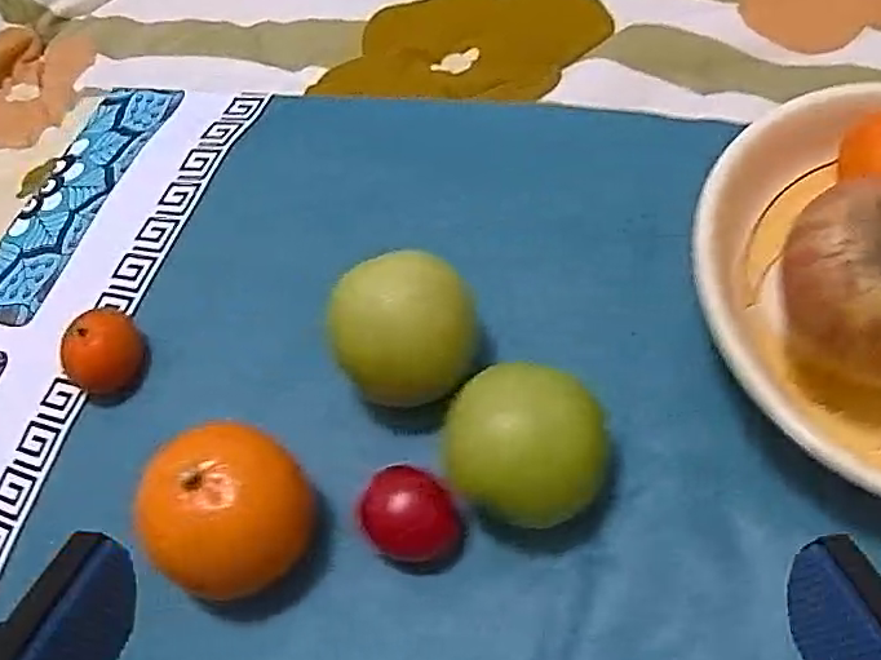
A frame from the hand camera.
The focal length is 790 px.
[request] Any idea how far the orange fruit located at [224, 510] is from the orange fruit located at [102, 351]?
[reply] About 0.120 m.
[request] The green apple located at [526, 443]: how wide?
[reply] About 0.051 m.
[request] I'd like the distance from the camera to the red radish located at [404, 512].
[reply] About 0.248 m.
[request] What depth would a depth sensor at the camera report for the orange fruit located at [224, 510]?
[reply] About 0.238 m.
